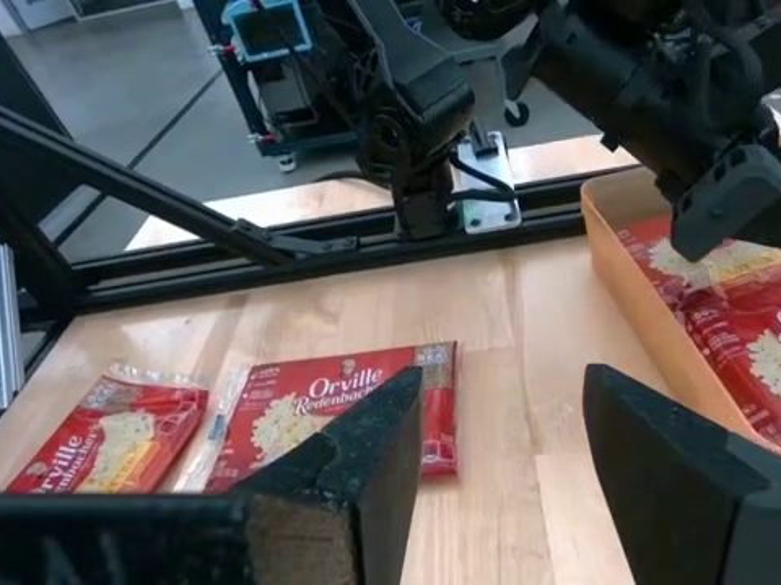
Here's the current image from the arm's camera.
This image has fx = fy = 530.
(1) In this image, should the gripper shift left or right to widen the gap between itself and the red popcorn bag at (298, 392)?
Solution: right
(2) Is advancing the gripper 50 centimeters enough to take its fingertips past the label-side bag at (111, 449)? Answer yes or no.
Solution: Yes
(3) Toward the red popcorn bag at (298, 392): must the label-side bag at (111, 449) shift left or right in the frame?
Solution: right
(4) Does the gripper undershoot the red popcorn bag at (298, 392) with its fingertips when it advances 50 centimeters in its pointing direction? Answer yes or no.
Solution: No
